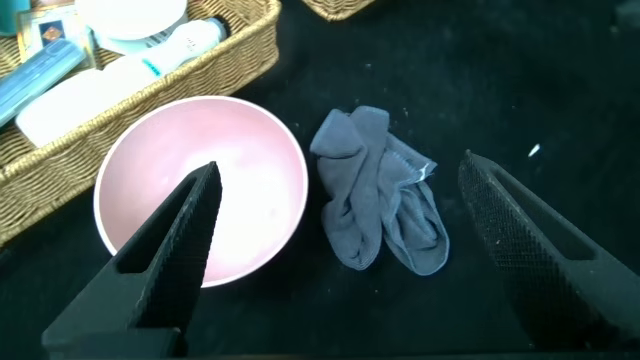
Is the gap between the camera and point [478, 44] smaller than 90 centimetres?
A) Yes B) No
A) Yes
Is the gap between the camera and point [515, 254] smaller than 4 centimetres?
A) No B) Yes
A) No
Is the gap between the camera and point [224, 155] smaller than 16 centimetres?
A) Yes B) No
B) No
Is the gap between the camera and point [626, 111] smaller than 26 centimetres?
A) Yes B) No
B) No
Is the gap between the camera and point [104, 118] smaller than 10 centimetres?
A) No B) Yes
A) No
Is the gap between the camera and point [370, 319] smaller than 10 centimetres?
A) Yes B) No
B) No
